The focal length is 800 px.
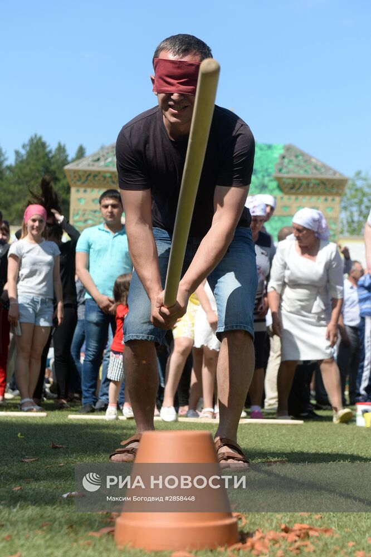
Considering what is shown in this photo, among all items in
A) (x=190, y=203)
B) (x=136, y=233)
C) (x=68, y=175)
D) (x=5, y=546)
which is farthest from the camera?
(x=68, y=175)

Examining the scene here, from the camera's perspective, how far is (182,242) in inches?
104

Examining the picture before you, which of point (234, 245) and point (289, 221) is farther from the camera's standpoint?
point (289, 221)

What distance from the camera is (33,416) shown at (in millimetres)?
6699

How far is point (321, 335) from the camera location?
309 inches

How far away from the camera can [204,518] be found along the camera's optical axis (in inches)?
82.1

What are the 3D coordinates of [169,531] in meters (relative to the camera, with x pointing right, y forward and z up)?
(-0.04, 2.04, -0.65)

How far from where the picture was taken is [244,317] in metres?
3.74

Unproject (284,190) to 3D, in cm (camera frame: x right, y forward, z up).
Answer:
(305, 2445, 269)

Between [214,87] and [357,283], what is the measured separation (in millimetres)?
10798

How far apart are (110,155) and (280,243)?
16.9 meters

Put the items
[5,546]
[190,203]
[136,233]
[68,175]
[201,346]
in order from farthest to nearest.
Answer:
[68,175], [201,346], [136,233], [190,203], [5,546]

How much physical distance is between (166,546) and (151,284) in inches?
66.3

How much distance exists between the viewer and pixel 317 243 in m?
7.83

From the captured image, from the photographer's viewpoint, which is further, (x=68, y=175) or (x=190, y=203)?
(x=68, y=175)

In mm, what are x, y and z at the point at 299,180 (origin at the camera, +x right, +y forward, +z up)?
(3491, 24453, 2996)

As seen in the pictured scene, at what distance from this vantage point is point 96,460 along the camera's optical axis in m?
3.79

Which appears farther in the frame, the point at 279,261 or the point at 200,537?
the point at 279,261

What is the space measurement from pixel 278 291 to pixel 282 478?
4.74 metres

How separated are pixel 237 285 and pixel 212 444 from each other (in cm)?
159

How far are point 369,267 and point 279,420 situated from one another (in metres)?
2.20

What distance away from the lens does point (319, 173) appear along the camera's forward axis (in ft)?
80.2

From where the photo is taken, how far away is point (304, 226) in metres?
7.66
